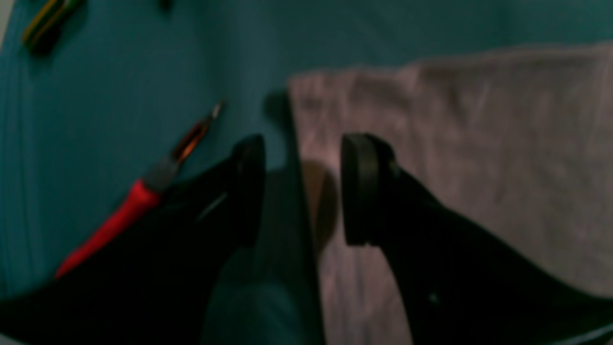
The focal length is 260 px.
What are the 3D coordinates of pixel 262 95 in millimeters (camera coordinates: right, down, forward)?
(-26, -42, 139)

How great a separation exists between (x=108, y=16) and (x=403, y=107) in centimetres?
18.3

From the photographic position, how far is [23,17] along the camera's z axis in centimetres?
16.7

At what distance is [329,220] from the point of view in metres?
0.131

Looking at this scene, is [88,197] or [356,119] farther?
[88,197]

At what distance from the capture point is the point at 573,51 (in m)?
0.116

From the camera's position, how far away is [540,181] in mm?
117

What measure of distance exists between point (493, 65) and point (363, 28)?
0.064 m

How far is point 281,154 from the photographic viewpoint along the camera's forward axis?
136 millimetres

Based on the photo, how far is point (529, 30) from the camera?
0.119m

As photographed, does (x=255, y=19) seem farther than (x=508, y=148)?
Yes

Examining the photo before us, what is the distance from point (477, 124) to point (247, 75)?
4.65 inches

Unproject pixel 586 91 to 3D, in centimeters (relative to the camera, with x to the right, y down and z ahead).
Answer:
(12.4, -3.8, 11.5)

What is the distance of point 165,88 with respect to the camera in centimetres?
14.8

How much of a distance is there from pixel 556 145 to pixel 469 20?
0.071m

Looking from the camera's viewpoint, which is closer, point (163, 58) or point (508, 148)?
point (508, 148)

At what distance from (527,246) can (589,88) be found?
76mm

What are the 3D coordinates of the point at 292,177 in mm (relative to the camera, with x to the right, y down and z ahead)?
(-10, 1, 135)

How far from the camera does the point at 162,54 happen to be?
5.88 inches

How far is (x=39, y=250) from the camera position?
15.8 centimetres

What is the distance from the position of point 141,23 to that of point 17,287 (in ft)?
0.595
